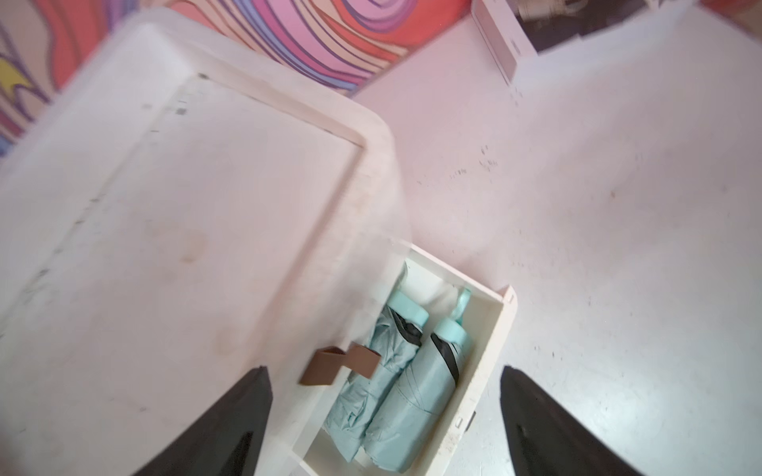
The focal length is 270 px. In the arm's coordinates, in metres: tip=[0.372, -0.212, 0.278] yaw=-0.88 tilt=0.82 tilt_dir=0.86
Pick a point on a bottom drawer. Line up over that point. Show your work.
Bottom drawer: at (432, 283)
Where the gripper would land: (416, 349)
Offset right in the image ≈ 0.023 m
Offset up in the image ≈ 0.076 m
Image right, in the arm's axes = (cos(yaw), sin(yaw)) = (cos(-0.88), sin(-0.88)) = (0.637, -0.771)
Image up, in the arm's axes = (-sin(yaw), cos(yaw)) = (0.771, 0.637)
Move = offset right * image right + offset up * image up = 0.023 * (0.637, -0.771) + 0.076 * (0.771, 0.637) = (0.073, 0.031) m
New position = tip + move = (0.372, -0.212) + (0.073, 0.031) = (0.445, -0.181) m
Length of the move = sqrt(0.073^2 + 0.031^2) = 0.079 m
Lined up before the move (within 0.02 m)? 0.079 >= 0.02, so no
